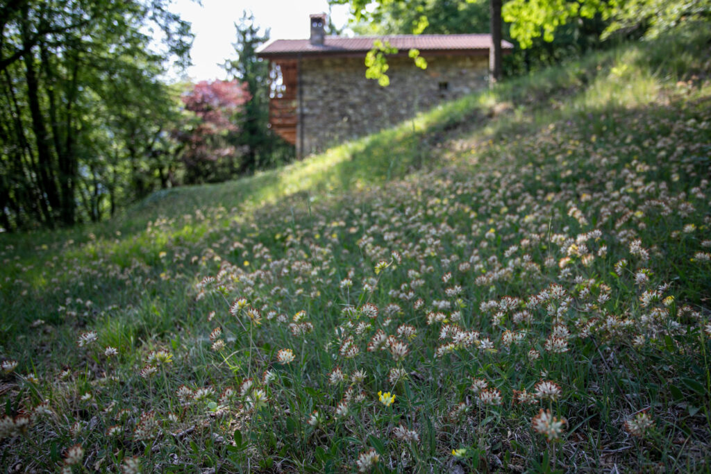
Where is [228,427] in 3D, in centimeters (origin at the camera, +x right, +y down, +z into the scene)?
(-57, 86, 167)

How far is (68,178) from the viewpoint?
10.1 m

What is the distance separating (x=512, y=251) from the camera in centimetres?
259

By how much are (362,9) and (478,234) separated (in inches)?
140

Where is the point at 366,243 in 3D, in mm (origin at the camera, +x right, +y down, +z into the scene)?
(92, 50, 2986)

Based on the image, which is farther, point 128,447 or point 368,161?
point 368,161

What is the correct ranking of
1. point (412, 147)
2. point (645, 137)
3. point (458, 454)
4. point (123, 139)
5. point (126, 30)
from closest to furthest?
point (458, 454), point (645, 137), point (412, 147), point (126, 30), point (123, 139)

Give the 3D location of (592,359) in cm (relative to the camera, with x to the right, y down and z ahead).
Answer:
(112, 58, 175)

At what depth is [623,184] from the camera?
3.79 metres

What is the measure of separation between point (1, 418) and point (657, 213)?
4029mm

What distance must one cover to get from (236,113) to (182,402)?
28922 mm

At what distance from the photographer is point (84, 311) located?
133 inches

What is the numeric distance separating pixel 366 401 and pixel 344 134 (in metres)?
16.1

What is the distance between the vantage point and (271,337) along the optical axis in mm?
2191

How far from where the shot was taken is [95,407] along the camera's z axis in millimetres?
1875

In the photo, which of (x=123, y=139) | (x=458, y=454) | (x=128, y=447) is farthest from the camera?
(x=123, y=139)

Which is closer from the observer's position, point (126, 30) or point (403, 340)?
point (403, 340)

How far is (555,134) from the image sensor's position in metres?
5.80

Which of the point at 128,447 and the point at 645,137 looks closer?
the point at 128,447

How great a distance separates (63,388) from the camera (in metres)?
2.02

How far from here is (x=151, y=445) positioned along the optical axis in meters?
1.54

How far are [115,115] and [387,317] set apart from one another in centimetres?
1387

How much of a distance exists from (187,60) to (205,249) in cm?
969
